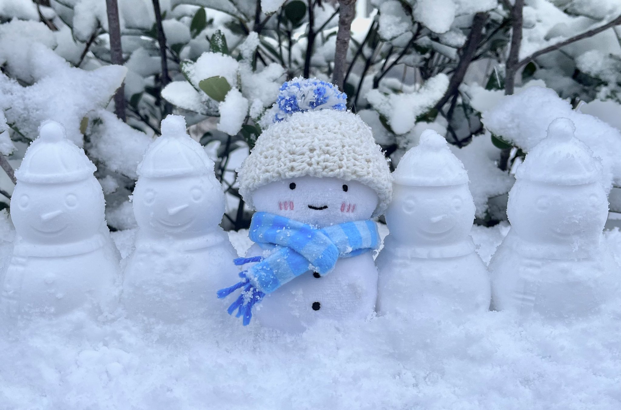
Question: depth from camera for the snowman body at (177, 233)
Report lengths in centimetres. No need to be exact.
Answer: 52 cm

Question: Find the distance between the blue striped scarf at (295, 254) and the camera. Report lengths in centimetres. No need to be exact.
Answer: 50 cm

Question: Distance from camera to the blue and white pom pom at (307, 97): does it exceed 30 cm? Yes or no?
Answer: yes

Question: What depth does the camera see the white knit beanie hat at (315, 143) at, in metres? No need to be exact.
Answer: 0.50 m

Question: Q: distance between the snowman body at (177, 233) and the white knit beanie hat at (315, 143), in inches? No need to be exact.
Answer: 4 in

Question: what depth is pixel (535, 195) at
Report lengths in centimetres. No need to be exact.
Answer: 51 cm

